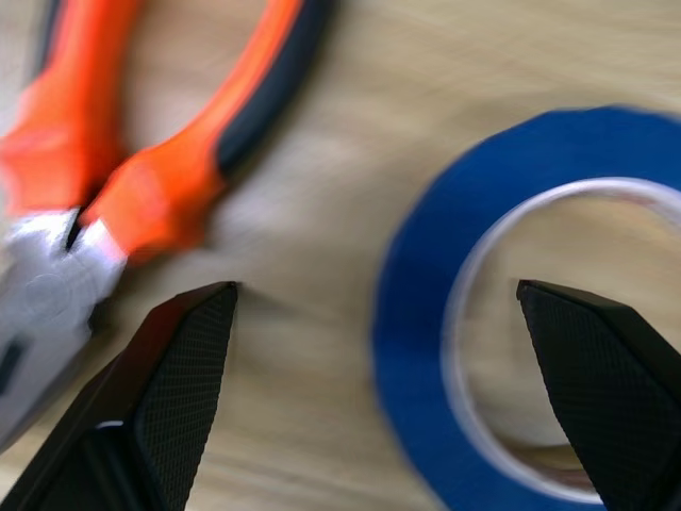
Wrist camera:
- What's the camera depth reading for the blue tape at (x=427, y=319) in millimeters?
= 102
- If I'm looking through this camera, how far away is the spot at (x=643, y=150) in millimeters?
= 104
- How far would I have to move to get from the blue tape at (x=427, y=319) to the spot at (x=261, y=126) in a straight line in millimeters?
= 59
